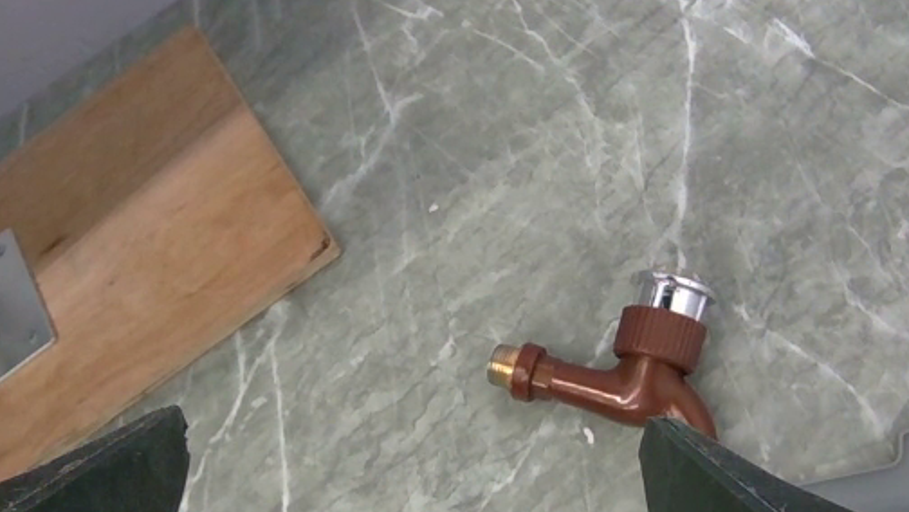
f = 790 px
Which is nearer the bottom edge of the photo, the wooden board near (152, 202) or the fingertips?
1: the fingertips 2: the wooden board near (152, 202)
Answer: 1
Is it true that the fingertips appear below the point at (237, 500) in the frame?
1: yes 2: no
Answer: 2
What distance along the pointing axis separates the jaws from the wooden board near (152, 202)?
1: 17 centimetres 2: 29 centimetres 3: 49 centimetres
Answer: 2
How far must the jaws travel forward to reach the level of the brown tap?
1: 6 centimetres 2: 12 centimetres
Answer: 2
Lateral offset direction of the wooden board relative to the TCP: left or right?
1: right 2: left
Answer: 2
